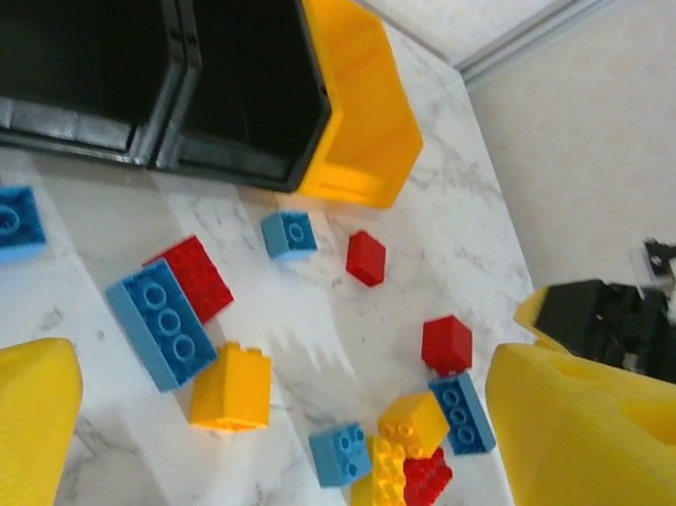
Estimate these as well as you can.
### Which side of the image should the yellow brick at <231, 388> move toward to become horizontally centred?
Right.

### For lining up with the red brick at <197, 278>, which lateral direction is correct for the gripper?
Left.

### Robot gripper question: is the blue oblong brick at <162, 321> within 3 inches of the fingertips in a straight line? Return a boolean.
False

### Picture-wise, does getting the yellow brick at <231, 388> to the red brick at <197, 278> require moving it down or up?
Up.

